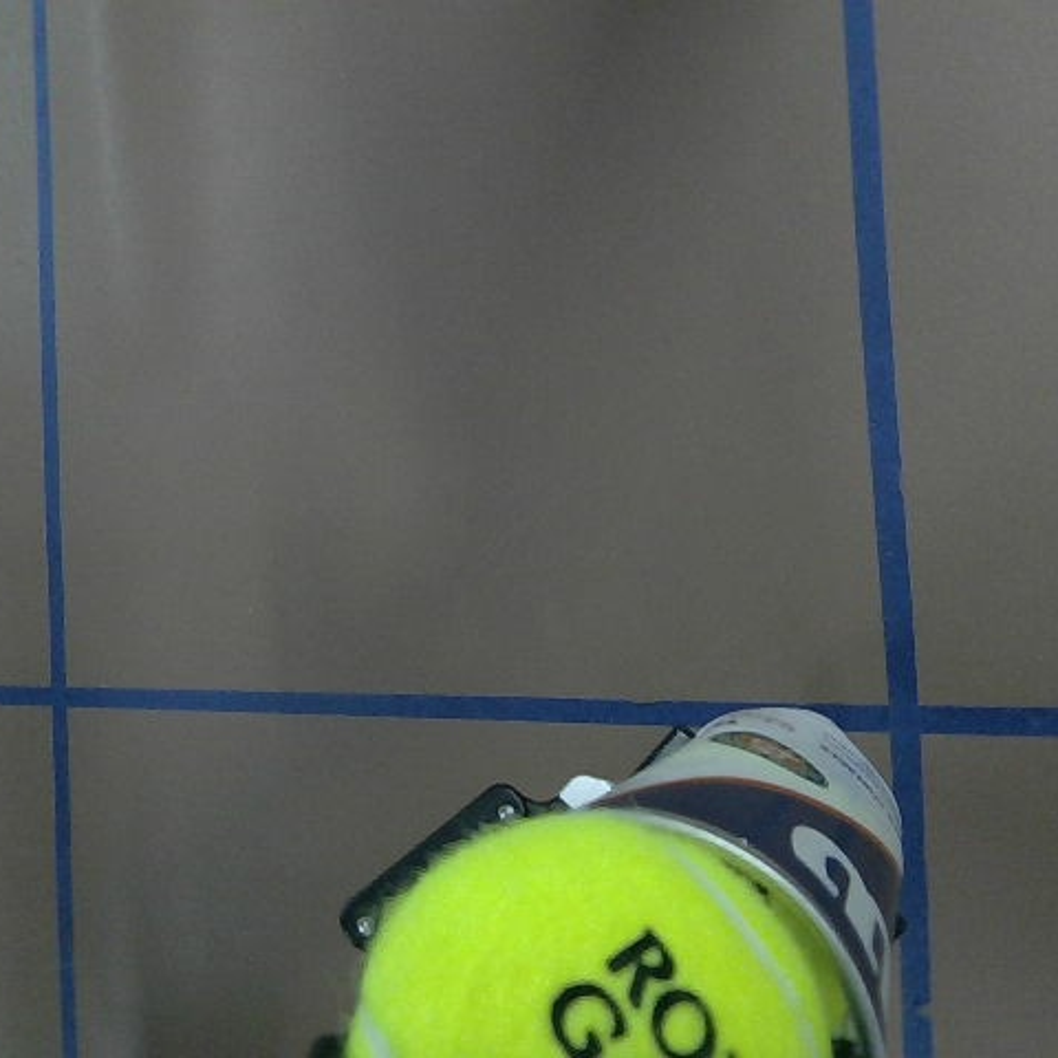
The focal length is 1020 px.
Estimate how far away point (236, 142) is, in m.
0.476
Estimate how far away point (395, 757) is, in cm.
44.2
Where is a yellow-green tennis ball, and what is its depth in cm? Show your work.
Pixel: (576, 935)
Edge pixels: (380, 934), (812, 934)
Size in pixels = 812 - 380 = 432 px
Physical size ≈ 5.9 cm
Depth = focal length · physical size / size in pixels = 1020 · 5.9 / 432 = 13.9 cm
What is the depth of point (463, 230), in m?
0.430
